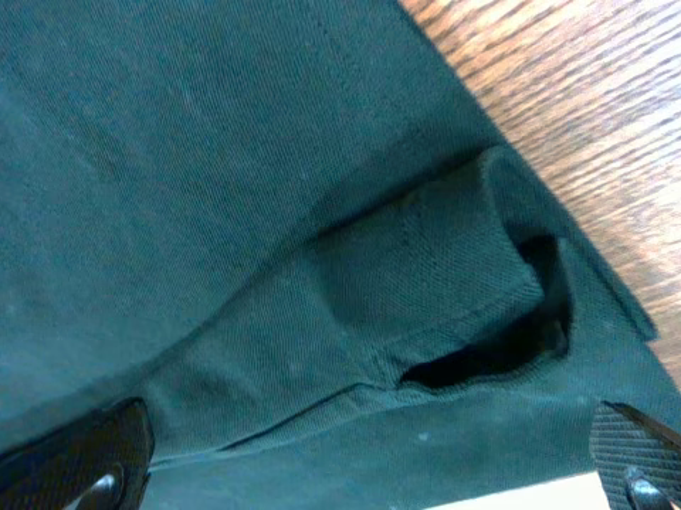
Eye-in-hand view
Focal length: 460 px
the garment located at <258, 241> lateral offset from jaws (millimeters) ... left by 37
the garment located at <258, 241> approach-axis distance ahead of gripper (millimeters) ... 54
up-down alignment to the garment located at <258, 241>, tool frame (millimeters) ... up by 17
